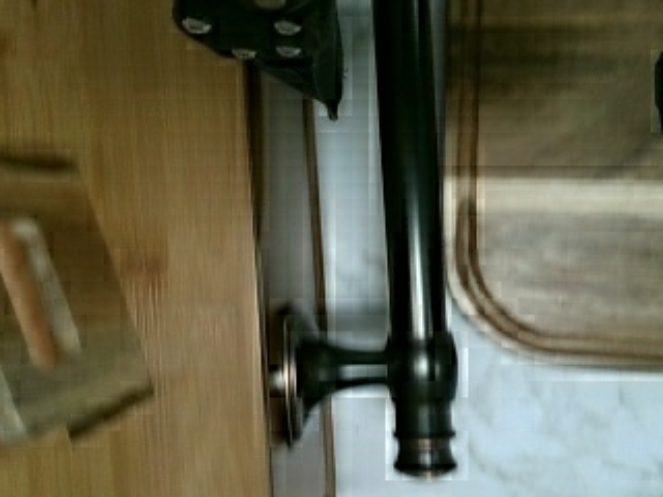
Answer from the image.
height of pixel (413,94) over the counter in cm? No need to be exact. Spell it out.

eight centimetres

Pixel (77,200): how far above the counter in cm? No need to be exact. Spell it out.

thirteen centimetres

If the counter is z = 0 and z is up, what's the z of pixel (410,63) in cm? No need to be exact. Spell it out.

eight centimetres

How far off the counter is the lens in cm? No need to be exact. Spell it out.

thirty-two centimetres

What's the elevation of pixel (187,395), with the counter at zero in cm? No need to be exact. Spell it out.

thirteen centimetres

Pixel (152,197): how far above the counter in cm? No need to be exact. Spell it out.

thirteen centimetres

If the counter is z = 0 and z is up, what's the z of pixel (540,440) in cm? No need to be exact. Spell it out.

zero centimetres

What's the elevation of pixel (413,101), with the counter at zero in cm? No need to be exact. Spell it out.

eight centimetres

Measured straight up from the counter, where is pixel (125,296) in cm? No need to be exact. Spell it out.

thirteen centimetres

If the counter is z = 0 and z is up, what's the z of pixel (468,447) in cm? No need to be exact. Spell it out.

zero centimetres

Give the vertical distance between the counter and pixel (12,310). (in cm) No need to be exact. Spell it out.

eighteen centimetres

